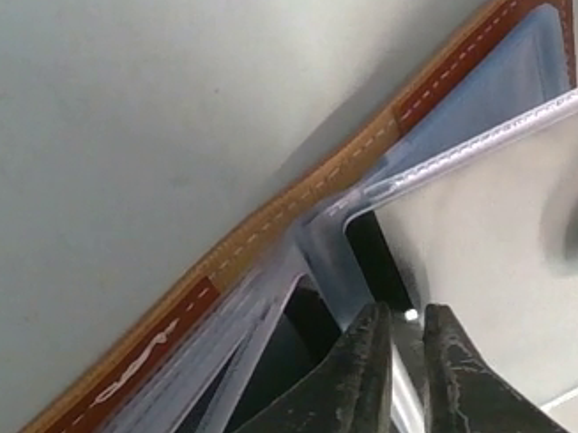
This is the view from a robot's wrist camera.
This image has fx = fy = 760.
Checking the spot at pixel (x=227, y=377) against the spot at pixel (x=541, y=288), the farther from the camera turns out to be the spot at pixel (x=541, y=288).
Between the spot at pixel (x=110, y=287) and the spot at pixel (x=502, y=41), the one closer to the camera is the spot at pixel (x=110, y=287).
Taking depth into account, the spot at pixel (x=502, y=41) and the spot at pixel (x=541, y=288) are 2.0 in apart.
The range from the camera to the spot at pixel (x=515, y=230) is 5.6 in.
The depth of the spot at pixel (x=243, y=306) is 5.0 in.
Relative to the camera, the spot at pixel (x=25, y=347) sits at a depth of 4.2 in.
